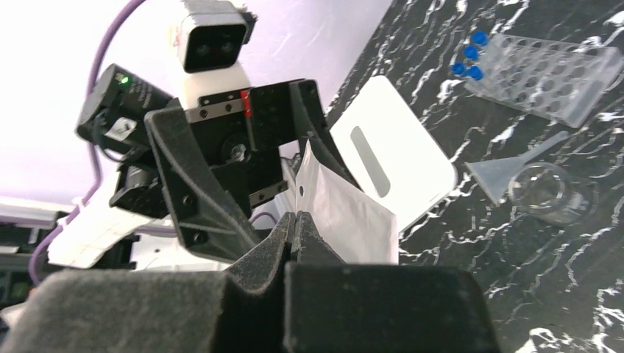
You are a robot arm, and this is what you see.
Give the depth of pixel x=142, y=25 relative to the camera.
57.4 centimetres
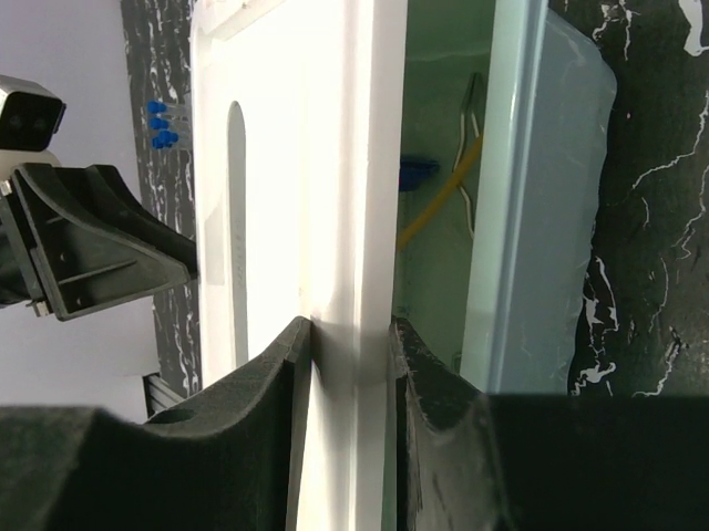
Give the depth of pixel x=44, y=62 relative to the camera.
78.2 centimetres
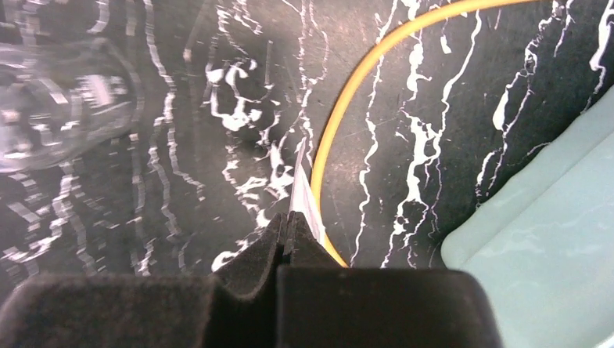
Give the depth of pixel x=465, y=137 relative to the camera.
24.0 centimetres
